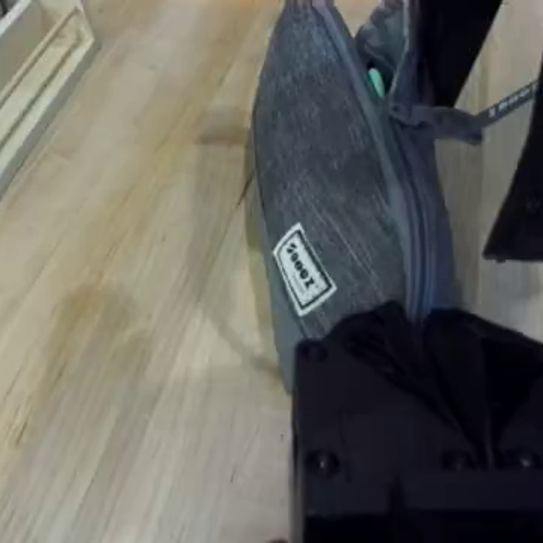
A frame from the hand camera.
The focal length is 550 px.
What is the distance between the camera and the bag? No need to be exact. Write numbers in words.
Eight inches.
